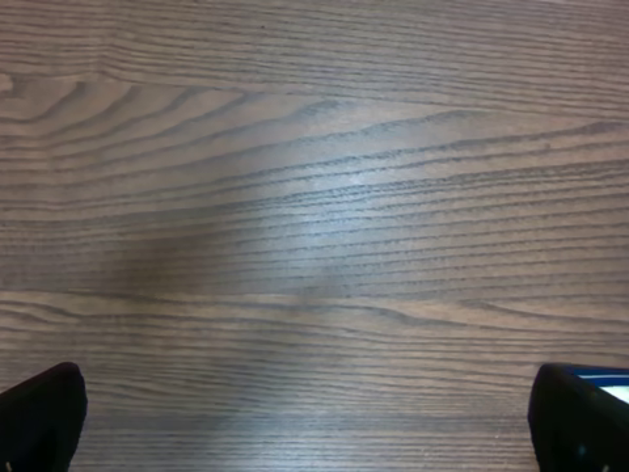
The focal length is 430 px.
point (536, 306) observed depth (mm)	278
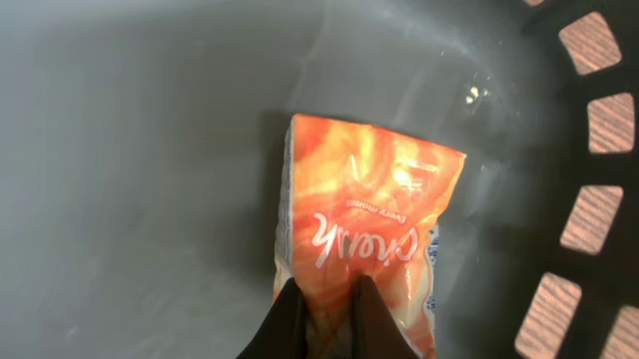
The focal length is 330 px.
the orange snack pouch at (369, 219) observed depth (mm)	86
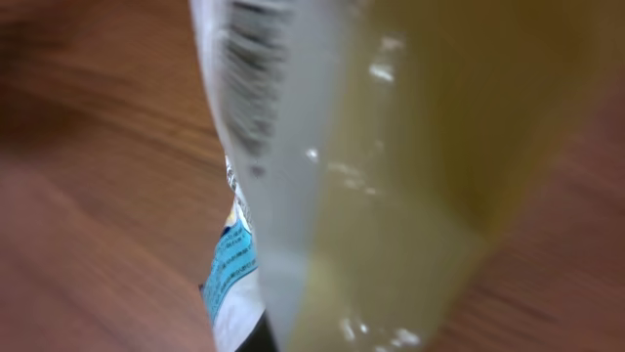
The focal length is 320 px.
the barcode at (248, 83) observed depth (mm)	255
